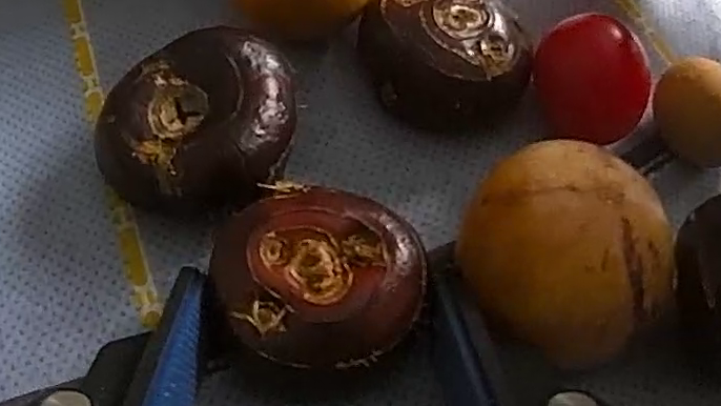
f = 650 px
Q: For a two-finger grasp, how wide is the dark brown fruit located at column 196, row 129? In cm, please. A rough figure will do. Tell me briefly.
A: Maybe 4 cm.
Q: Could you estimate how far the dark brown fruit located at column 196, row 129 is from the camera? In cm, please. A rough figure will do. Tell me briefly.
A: Roughly 13 cm from the viewpoint.
